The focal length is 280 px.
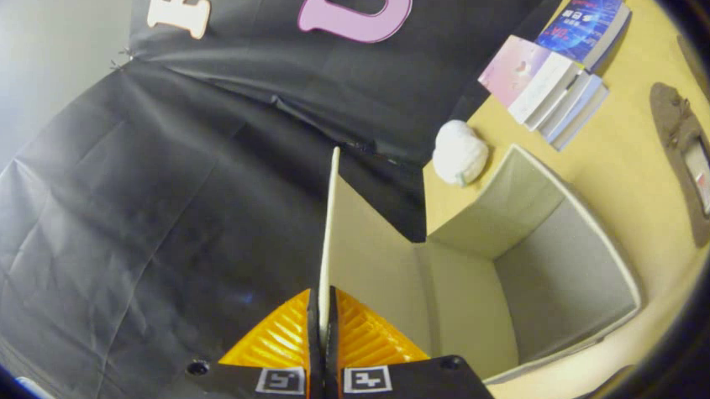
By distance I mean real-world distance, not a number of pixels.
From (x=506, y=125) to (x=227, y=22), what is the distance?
89.1 cm

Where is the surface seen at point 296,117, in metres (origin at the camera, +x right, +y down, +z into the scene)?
(-0.195, -0.319, 0.877)

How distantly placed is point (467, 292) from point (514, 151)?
207 millimetres

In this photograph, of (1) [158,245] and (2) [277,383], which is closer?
(2) [277,383]

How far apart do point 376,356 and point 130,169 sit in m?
0.796

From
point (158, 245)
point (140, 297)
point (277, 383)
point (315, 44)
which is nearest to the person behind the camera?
point (277, 383)

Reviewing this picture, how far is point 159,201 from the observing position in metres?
0.563

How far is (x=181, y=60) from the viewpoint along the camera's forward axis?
2.447ft

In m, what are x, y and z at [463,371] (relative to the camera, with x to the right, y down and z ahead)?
(0.034, 0.059, 0.063)

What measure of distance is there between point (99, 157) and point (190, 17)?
0.612 metres

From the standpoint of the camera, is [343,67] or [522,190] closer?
[522,190]

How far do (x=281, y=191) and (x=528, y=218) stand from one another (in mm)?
573

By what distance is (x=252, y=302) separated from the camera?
54.0cm

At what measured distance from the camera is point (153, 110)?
0.676 meters

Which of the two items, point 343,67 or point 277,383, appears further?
point 343,67

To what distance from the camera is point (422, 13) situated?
23.05 inches

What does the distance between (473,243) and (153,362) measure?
0.676m

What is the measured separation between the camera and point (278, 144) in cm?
81.3

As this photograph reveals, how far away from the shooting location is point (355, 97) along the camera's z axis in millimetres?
854

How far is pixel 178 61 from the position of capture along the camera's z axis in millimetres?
749

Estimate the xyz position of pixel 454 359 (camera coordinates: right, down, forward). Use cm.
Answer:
(3.3, 5.8, 6.9)

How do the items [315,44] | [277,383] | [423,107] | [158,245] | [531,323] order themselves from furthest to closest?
1. [423,107]
2. [315,44]
3. [158,245]
4. [531,323]
5. [277,383]

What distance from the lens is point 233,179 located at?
67.3 centimetres
